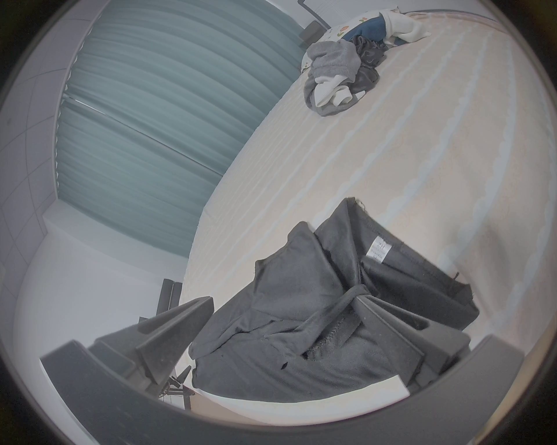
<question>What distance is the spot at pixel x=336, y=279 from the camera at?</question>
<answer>0.148 metres.</answer>
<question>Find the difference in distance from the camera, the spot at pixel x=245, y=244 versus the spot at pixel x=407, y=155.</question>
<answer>0.245 metres.</answer>
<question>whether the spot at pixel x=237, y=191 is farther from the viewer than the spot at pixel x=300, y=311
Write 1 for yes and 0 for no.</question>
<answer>1</answer>
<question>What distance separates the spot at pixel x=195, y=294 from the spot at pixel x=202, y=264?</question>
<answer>0.150 metres.</answer>
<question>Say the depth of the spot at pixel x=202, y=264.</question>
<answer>0.671 metres.</answer>
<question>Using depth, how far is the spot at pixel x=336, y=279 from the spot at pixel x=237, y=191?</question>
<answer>0.602 metres.</answer>
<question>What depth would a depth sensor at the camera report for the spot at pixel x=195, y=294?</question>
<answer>0.605 metres.</answer>
